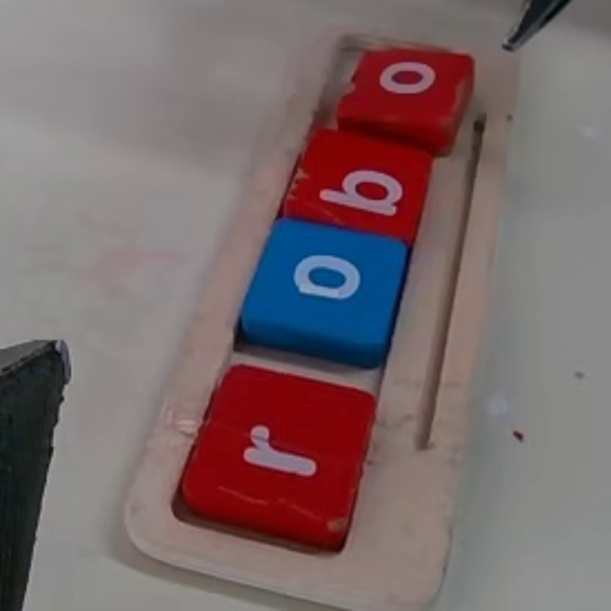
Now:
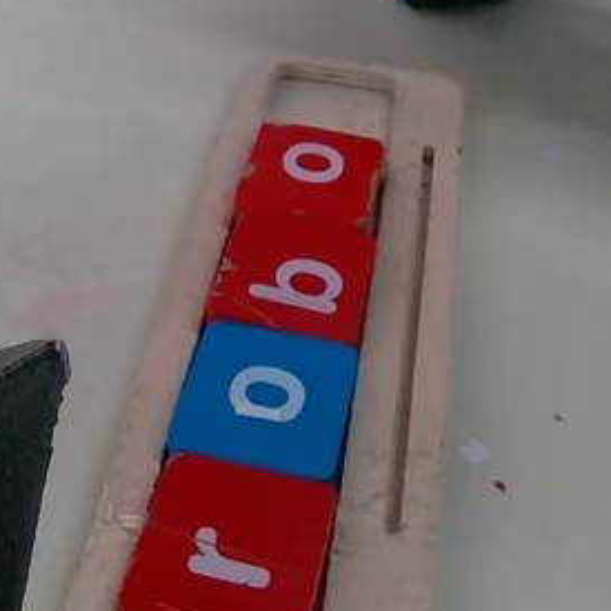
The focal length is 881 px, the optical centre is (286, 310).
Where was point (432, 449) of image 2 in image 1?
[461, 379]
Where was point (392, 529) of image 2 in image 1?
[420, 447]
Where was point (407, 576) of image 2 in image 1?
[432, 485]
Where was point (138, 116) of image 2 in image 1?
[205, 80]
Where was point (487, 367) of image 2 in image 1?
[517, 312]
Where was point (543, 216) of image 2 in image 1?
[579, 179]
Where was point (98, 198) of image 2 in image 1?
[167, 152]
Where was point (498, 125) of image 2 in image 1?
[542, 95]
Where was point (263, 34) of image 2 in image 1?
[323, 7]
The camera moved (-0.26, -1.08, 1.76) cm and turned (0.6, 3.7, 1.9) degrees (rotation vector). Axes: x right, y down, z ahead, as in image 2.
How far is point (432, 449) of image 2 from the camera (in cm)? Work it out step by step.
Same point in image 1: (461, 379)
Lens distortion: small
Corrected for the turn = (461, 379) rotated by (-0.6, -3.7, -1.9) degrees = (405, 383)
Disparity in y = 383 − 449 = -66 px
Pixels from centre = 383 − 310 = 73 px
Depth = (focal length × move down − pixels from centre × move ahead) ÷ disparity = (881 × (-1.08) − 73 × 1.76) ÷ (-66) = (-951.48 − 128.48) ÷ (-66) = -1079.96 ÷ (-66) = 16.4 cm
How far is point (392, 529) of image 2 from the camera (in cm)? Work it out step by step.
Same point in image 1: (420, 447)
Lens distortion: small
Corrected for the turn = (420, 447) rotated by (-0.6, -3.7, -1.9) degrees = (367, 452)
Disparity in y = 452 − 529 = -77 px
Pixels from centre = 452 − 310 = 142 px
Depth = (focal length × move down − pixels from centre × move ahead) ÷ disparity = (881 × (-1.08) − 142 × 1.76) ÷ (-77) = (-951.48 − 249.92) ÷ (-77) = -1201.4 ÷ (-77) = 15.6 cm
